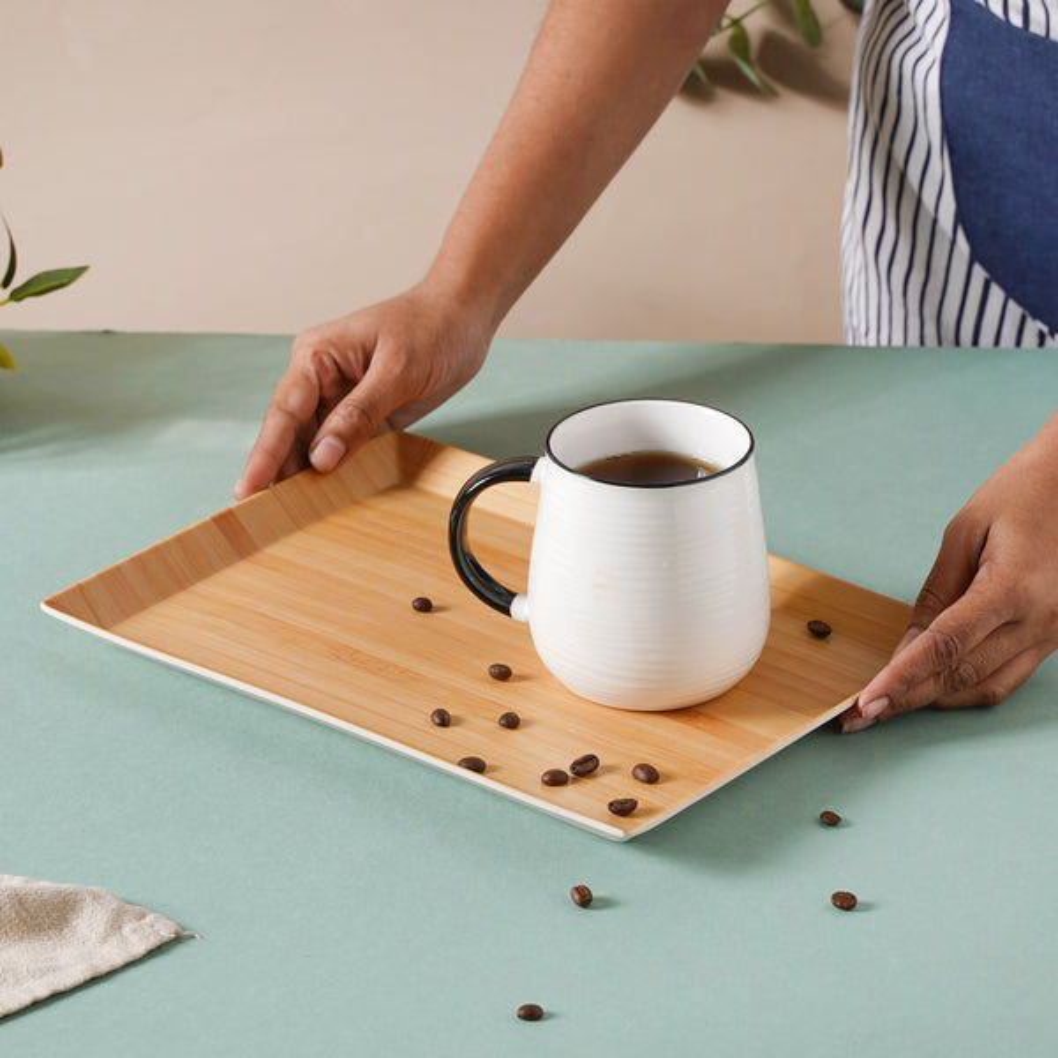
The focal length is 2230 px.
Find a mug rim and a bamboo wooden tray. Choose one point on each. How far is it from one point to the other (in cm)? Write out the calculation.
Mug rim: at (651, 484), depth ~ 83.0 cm
Bamboo wooden tray: at (395, 660), depth ~ 89.8 cm
Gap across the image ~ 12.1 cm
Depth gap = 89.8 - 83.0 = 6.8 cm
Total distance = sqrt(gap across the image**2 + depth gap**2) = sqrt(12.1**2 + 6.8**2) = 13.9 cm
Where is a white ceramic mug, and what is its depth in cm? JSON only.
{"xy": [635, 556], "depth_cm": 81.3}
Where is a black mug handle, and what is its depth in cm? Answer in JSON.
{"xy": [461, 529], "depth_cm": 87.5}
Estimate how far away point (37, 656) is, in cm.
92.1
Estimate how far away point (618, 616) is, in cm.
82.2
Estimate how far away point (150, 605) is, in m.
0.943
